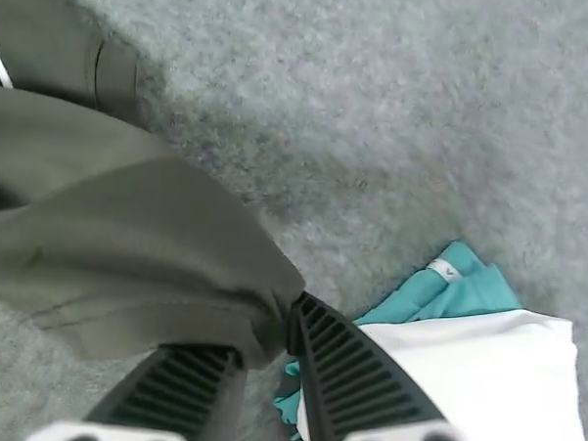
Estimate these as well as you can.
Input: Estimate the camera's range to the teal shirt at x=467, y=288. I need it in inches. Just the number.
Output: 11.2
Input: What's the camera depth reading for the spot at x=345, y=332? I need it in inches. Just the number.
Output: 4.3
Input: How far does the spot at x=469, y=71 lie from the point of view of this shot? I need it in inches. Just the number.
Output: 11.9
